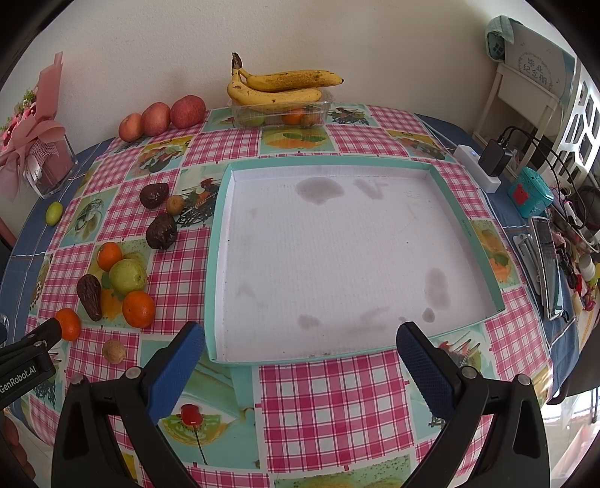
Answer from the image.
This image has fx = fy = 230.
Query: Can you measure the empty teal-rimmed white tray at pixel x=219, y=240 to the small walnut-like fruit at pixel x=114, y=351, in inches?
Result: 6.1 inches or so.
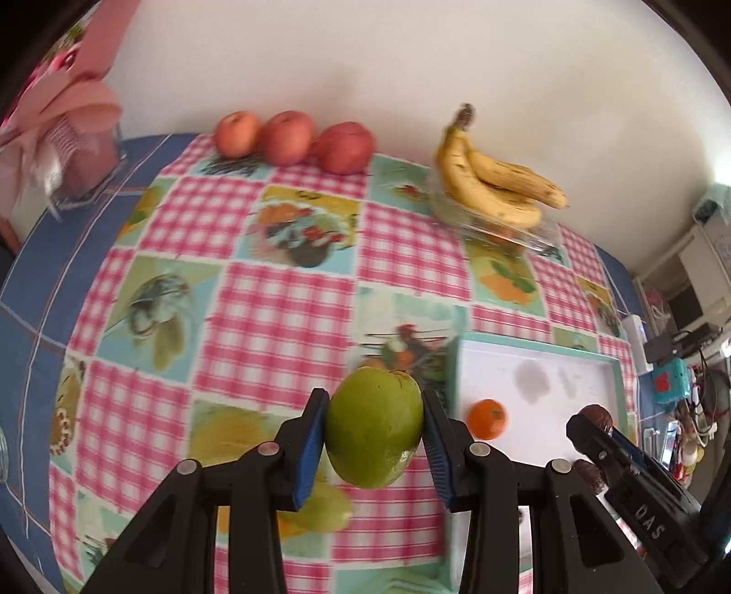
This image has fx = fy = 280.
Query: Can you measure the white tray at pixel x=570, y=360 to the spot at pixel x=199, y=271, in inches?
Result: 16.8 inches or so.
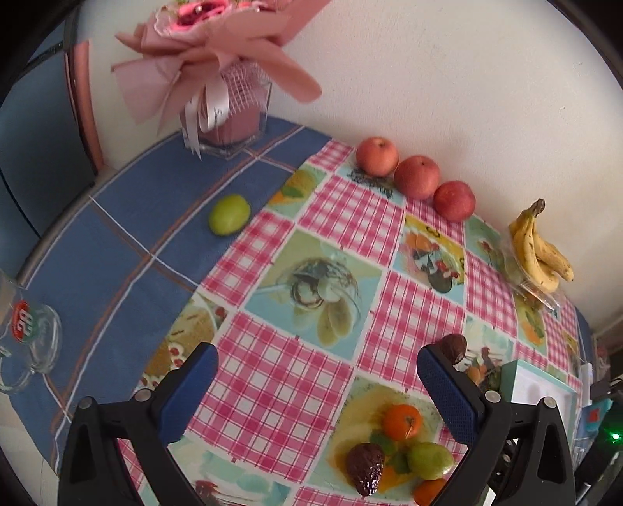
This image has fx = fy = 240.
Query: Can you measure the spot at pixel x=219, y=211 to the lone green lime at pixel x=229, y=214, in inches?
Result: 0.4 inches or so.
